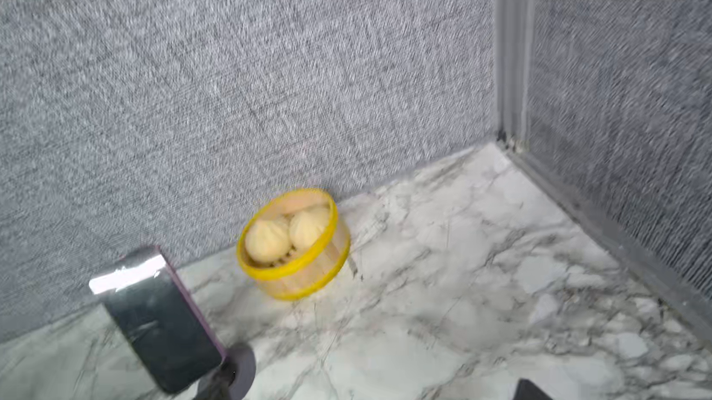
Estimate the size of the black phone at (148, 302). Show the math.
True size ≈ 14.3 cm
Edge pixels: (119, 260), (200, 377)
Size in the image = √((200 - 119)² + (377 - 260)²) = 142 px
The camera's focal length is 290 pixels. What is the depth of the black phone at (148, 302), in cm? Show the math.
Depth = focal length × true size / size in the image = 290 × 14.3 / 142 = 29.2 cm
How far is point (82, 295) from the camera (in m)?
0.564
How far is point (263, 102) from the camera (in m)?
0.415
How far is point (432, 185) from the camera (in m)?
0.511
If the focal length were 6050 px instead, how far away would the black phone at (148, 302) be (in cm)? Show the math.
Depth = focal length × true size / size in the image = 6050 × 14.3 / 142 = 609.3 cm
